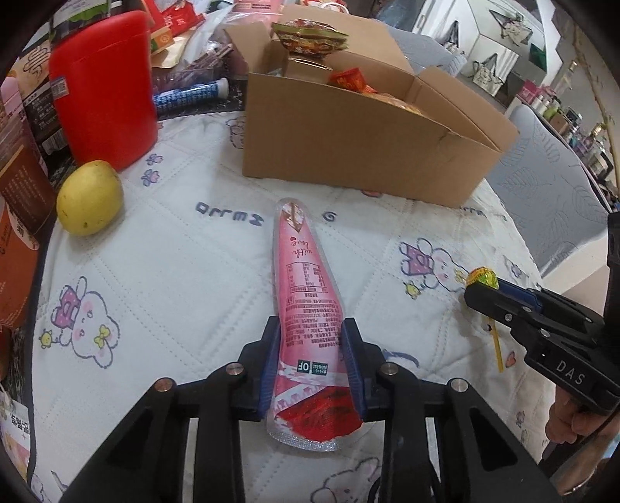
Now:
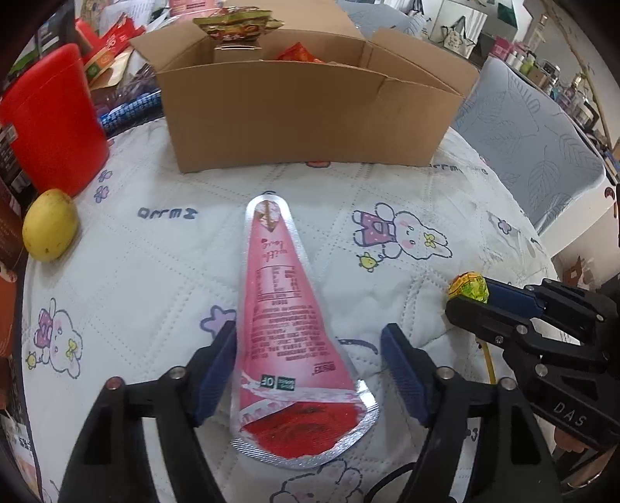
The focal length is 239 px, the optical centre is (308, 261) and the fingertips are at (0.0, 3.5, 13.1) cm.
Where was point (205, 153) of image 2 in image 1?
[272, 162]
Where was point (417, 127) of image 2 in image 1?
[460, 175]
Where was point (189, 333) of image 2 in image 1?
[252, 335]
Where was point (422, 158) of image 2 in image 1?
[457, 201]
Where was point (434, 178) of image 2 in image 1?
[464, 221]
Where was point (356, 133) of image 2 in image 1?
[410, 173]
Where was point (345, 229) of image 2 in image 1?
[393, 257]
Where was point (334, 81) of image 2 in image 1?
[401, 123]
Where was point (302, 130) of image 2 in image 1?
[367, 162]
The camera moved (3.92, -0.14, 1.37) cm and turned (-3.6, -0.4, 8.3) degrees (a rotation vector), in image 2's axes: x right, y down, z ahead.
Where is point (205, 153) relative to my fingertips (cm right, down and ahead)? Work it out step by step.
Match in image 1: (272, 162)
Lens distortion: too large to triangulate
Estimated depth: about 15.0 cm
Right of the camera: about -7.6 cm
Down from the camera: about -7.9 cm
From the fingertips = (right, down, depth) - fingertips = (-7.6, -7.9, 15.0) - (0.0, 3.5, 13.1) = (-7.6, -11.4, 1.9) cm
Is that point where the fingertips would close? no
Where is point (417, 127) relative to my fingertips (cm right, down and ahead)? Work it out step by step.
Match in image 1: (460, 175)
Lens distortion: too large to triangulate
Estimated depth: about 15.8 cm
Right of the camera: about 8.9 cm
Down from the camera: about -11.1 cm
From the fingertips = (right, down, depth) - fingertips = (8.9, -11.1, 15.8) - (0.0, 3.5, 13.1) = (8.9, -14.6, 2.7) cm
Is that point where the fingertips would close? no
